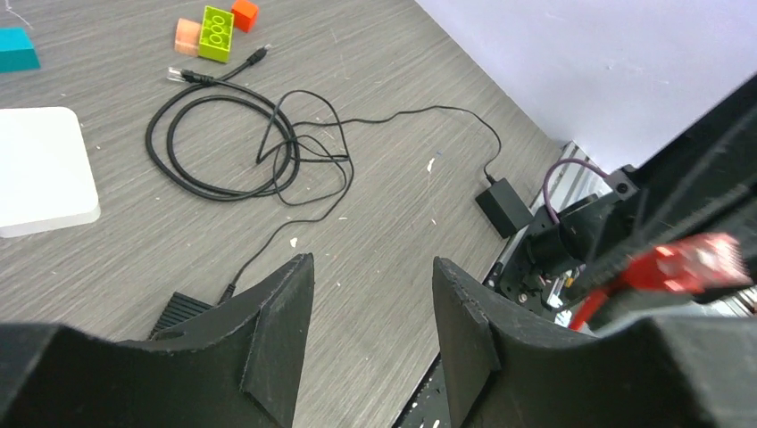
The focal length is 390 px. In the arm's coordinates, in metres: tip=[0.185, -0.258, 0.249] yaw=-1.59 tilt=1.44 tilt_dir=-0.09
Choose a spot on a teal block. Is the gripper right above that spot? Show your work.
Teal block: at (20, 60)
Spot straight below the gripper: (258, 366)
Gap right in the image ≈ -0.250 m
Gap up in the image ≈ 0.234 m
Image right, in the arm's axes = (cos(yaw), sin(yaw)) = (cos(-1.59), sin(-1.59)) = (-0.019, -1.000)
Image up, in the arm's axes = (-sin(yaw), cos(yaw)) = (1.000, -0.019)
Move = gap right · image right + gap up · image up = -0.250 · (-0.019, -1.000) + 0.234 · (1.000, -0.019) = (0.239, 0.246) m
Target = tip + move = (0.185, -0.258) + (0.239, 0.246) = (0.424, -0.012) m
Distance to move = √(0.239² + 0.246²) = 0.343 m
Lined up (within 0.02 m)? 0.343 ≥ 0.02, so no
